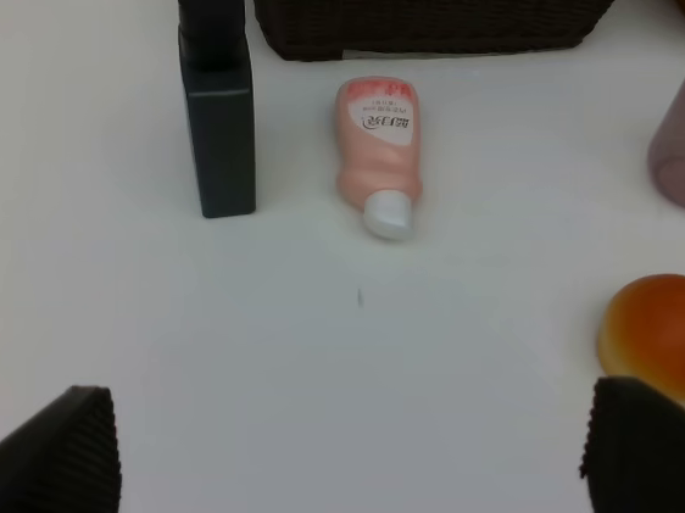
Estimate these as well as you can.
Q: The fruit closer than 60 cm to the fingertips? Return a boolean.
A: true
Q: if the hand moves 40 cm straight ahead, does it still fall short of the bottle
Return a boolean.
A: false
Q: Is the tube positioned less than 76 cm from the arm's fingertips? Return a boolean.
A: true
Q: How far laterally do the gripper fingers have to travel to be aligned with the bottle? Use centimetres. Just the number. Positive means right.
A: -6.0
